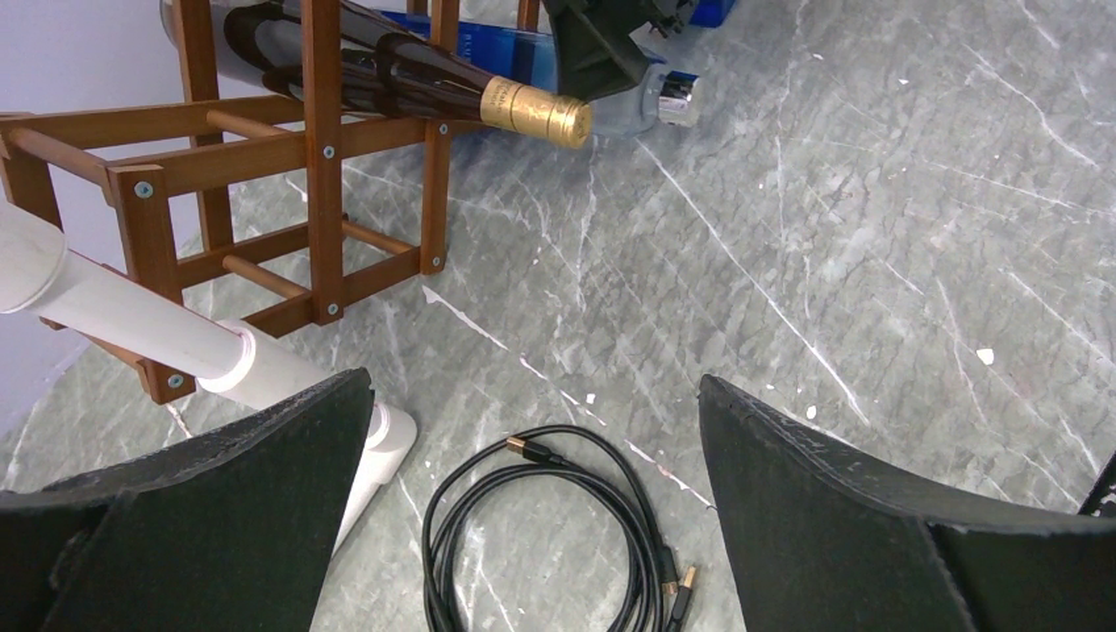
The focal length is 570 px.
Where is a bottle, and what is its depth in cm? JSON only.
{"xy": [404, 79], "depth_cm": 36.0}
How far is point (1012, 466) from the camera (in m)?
0.314
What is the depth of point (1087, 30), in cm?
39.9
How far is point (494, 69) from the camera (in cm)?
44.1
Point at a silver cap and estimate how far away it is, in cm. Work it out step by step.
Location: (679, 98)
Edges: (676, 124), (685, 73)
Size in the image = sqrt((685 - 676)^2 + (124 - 73)^2) = 52 px
Actual size: about 3.6 cm
Depth = focal length * actual size / size in the image = 570 * 3.6 / 52 = 39.5 cm
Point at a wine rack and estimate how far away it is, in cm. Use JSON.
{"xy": [48, 138], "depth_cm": 29.3}
